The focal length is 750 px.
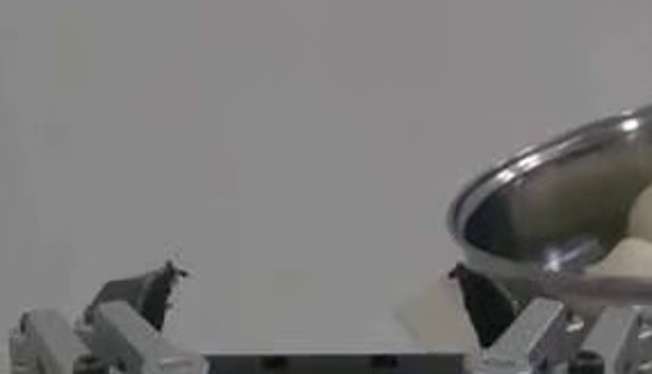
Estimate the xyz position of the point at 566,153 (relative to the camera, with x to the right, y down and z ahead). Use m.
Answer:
(0.147, -0.021, 0.472)

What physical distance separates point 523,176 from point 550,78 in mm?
214

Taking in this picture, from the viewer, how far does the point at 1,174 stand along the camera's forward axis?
0.60m

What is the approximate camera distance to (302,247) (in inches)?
25.73

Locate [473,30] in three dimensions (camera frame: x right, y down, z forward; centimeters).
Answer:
(12.1, -13.0, 62.3)

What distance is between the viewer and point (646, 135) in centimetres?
47.9

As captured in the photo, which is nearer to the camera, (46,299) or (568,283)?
(568,283)

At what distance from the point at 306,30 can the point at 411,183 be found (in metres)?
0.16

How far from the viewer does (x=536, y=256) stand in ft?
1.50

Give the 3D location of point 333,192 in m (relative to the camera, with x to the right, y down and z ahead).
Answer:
(0.006, 0.004, 0.644)

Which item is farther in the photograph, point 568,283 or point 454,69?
point 454,69

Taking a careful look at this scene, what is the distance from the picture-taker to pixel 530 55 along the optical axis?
0.64 metres

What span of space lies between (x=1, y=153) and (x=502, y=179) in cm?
40.0

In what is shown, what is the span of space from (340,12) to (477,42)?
11.8cm

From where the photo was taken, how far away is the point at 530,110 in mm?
648

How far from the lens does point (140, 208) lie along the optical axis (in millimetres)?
627

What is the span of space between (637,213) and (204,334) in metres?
0.37

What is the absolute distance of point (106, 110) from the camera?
0.60 metres

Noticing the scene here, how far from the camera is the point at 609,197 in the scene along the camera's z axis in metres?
0.48

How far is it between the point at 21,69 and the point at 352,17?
272mm
